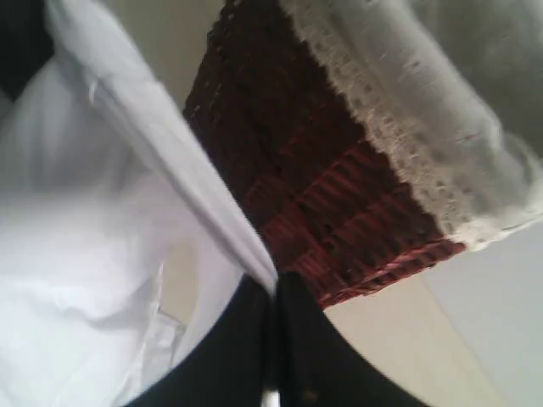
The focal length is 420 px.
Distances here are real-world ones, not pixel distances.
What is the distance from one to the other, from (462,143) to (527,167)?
3.1 cm

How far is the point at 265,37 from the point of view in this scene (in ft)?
1.072

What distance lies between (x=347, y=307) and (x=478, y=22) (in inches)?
14.74

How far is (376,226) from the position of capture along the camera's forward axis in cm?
28.6

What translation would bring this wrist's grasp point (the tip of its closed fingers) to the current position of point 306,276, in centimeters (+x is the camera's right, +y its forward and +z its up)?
(3.3, 24.9, -4.7)

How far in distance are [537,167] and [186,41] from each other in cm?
60.5

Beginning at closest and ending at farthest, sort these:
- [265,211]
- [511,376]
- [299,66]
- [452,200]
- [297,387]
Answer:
[297,387] < [452,200] < [299,66] < [265,211] < [511,376]

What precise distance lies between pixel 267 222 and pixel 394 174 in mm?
158

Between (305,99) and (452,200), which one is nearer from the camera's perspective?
(452,200)

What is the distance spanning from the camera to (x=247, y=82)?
363 mm

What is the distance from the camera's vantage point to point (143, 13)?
0.682 meters

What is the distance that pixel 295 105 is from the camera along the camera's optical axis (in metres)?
0.315

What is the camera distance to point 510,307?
21.65 inches

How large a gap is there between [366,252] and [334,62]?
13.5cm

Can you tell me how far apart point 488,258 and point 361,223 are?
347 millimetres

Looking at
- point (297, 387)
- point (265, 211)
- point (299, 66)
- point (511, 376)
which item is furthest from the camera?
point (511, 376)

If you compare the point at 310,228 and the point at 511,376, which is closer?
the point at 310,228

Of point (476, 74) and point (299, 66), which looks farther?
point (476, 74)

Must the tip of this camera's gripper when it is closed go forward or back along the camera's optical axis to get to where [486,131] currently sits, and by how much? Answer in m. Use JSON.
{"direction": "forward", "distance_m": 0.090}

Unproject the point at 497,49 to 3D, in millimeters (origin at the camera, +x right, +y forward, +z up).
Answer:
(220, 409, 134)

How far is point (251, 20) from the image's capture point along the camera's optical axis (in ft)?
1.110

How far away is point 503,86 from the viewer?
41.4cm

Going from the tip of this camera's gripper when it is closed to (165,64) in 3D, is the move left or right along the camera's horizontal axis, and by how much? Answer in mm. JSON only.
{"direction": "left", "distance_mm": 161}

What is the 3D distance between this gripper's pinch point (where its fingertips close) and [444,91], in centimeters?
15.7

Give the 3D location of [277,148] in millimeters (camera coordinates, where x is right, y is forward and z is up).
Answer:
(7, 347, 32)

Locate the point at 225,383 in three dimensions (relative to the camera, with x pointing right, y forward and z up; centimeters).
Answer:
(-0.7, 6.6, -3.1)

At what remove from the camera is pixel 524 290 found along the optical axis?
0.528m
